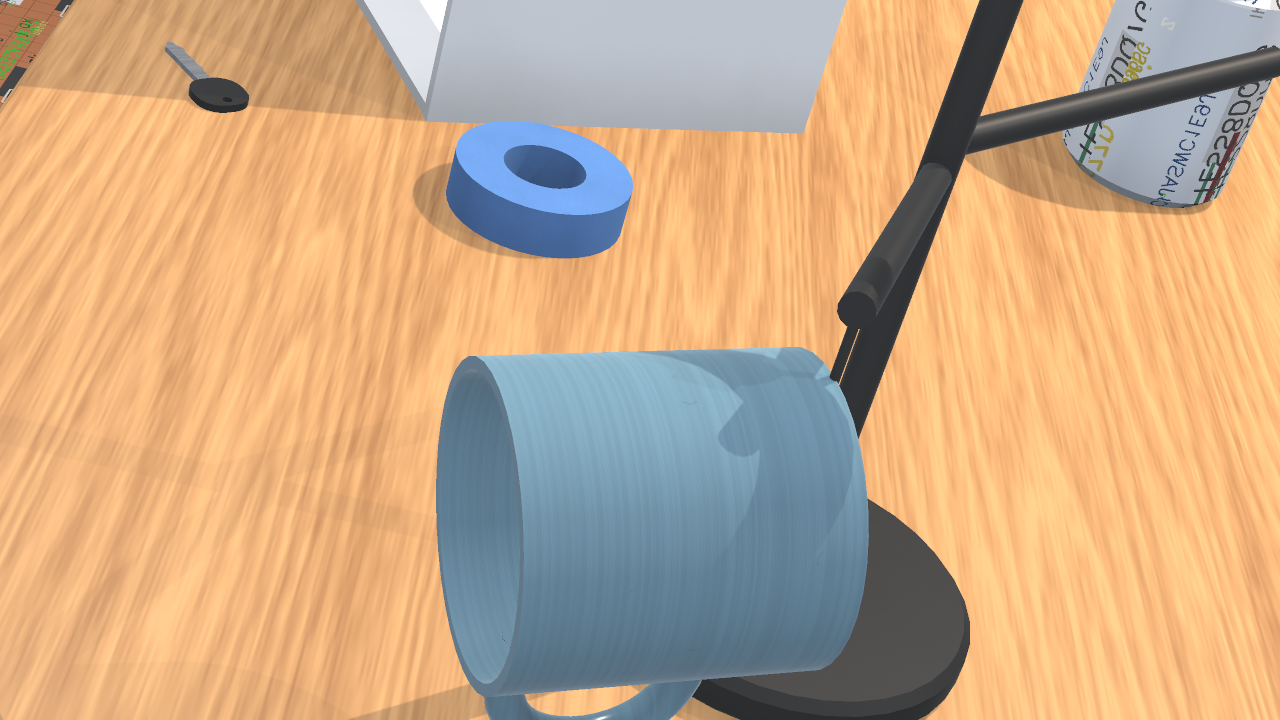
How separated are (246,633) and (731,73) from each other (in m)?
0.396

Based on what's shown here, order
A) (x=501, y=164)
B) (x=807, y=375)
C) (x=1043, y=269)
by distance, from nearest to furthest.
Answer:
(x=807, y=375)
(x=501, y=164)
(x=1043, y=269)

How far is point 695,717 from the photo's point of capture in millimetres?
598

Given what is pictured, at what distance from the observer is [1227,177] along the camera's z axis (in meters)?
0.964

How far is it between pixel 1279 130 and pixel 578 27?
408 mm

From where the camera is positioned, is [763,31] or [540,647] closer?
[540,647]

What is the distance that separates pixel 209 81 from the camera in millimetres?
827

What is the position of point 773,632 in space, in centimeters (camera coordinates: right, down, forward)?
(2.9, 5.9, 46.5)

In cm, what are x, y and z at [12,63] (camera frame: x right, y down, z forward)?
(-74.7, -35.3, 253.7)

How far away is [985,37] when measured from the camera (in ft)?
1.771

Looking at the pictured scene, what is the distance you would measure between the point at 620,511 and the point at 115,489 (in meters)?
0.227

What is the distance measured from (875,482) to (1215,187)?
0.321 metres

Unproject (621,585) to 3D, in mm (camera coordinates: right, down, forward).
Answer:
(-4, 47, 446)

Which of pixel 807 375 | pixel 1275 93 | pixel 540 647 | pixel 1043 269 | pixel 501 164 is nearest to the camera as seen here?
pixel 540 647

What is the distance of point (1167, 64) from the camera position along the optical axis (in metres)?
0.918

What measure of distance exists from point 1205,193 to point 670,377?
552 mm

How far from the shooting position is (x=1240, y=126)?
938 mm

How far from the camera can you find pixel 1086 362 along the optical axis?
32.37 inches

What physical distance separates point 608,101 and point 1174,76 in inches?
12.68

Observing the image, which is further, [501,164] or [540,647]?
[501,164]

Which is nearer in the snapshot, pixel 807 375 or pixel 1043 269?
pixel 807 375

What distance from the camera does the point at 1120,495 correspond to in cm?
74.9

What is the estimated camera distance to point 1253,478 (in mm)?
781
